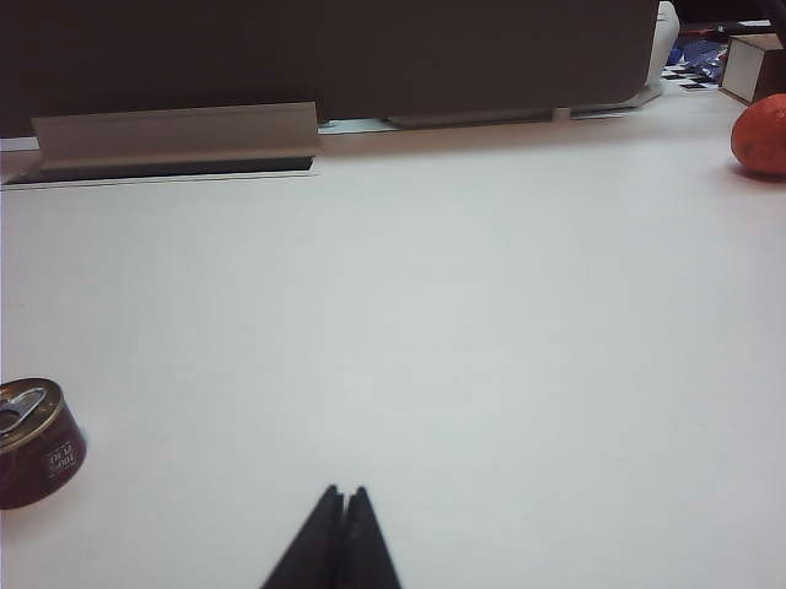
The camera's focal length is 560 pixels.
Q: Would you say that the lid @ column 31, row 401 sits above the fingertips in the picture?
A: Yes.
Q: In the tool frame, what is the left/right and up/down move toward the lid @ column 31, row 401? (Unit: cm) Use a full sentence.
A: The gripper should go 17.9 cm to the left and 11.2 cm down.
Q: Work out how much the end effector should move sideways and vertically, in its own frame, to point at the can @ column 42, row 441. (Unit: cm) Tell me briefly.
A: You'd move 16.4 cm to the left and 11.8 cm down.
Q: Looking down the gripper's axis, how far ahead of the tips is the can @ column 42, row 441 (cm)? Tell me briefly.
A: 12.5 cm or so.
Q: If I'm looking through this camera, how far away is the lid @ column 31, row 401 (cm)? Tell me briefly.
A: 28.1 cm from the camera.
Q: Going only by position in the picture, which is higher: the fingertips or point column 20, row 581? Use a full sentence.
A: In the picture, the fingertips appear higher than point column 20, row 581.
